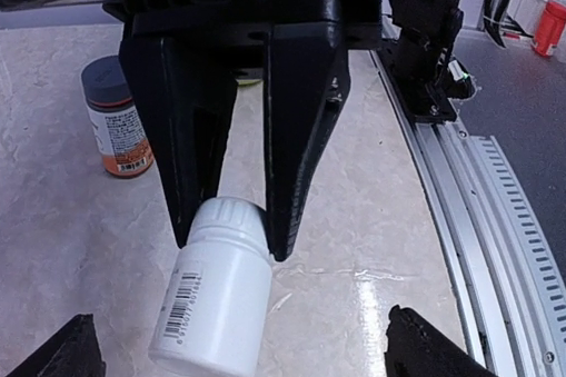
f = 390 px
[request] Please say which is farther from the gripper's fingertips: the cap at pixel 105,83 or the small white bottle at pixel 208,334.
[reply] The cap.
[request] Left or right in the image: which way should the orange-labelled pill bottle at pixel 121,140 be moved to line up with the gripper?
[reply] Right.
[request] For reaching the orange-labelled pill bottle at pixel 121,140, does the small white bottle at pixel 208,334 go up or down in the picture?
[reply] Up.
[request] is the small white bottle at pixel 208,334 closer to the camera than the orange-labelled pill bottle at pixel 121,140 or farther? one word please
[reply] Closer.
